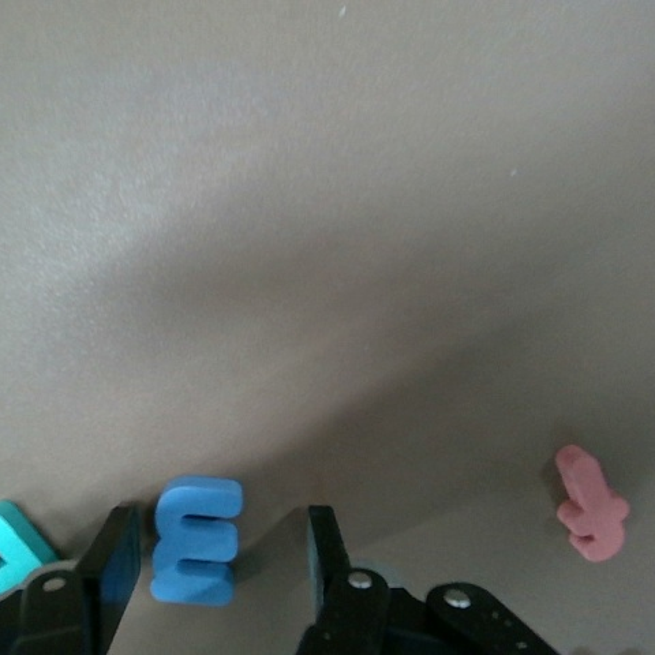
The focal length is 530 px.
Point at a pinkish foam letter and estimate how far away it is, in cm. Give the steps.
Pixel: (591, 506)
Edge pixels: (554, 460), (619, 551)
Apparent span = √((619 - 554)² + (551 - 460)²) = 112 px
Actual span ≈ 3.1 cm
Distance from the camera = focal length × actual span / apparent span = 530 × 3.1 / 112 = 14.7 cm
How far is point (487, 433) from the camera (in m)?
0.15
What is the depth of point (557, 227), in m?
0.15
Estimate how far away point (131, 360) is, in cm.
14.8
